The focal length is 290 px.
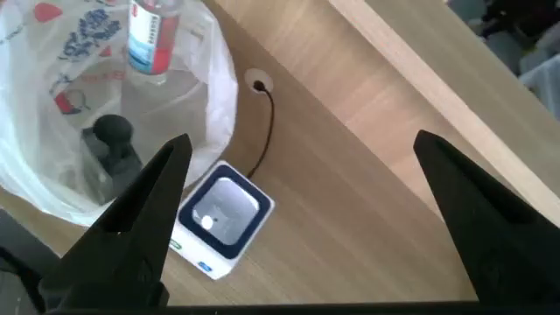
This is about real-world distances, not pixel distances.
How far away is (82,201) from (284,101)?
1.249 feet

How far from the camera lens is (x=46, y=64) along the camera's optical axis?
335 mm

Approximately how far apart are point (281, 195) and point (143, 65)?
0.28 meters

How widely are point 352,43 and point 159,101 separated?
32.8cm

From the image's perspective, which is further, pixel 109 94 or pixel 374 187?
pixel 374 187

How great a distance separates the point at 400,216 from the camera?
592mm

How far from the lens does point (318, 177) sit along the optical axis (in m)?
0.53

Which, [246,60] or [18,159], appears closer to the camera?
[18,159]

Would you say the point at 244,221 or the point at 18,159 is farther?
the point at 244,221

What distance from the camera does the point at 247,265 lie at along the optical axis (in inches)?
15.88

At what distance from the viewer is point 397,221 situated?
1.909 ft

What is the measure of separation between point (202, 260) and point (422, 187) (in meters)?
0.48

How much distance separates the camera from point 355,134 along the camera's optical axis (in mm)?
603

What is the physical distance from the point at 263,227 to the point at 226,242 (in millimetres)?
103

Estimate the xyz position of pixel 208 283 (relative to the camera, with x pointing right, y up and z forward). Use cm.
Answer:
(-9.2, -16.7, 37.0)

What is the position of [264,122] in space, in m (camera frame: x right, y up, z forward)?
(-0.026, 0.061, 0.516)

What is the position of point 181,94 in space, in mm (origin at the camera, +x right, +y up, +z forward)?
(-154, 97, 452)

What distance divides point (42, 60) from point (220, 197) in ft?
0.85

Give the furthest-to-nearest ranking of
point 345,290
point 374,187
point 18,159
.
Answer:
point 374,187
point 345,290
point 18,159

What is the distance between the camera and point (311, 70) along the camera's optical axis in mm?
556

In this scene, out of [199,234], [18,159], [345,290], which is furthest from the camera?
[345,290]

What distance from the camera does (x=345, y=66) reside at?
1.695 ft

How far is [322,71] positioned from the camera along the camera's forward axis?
0.55 m
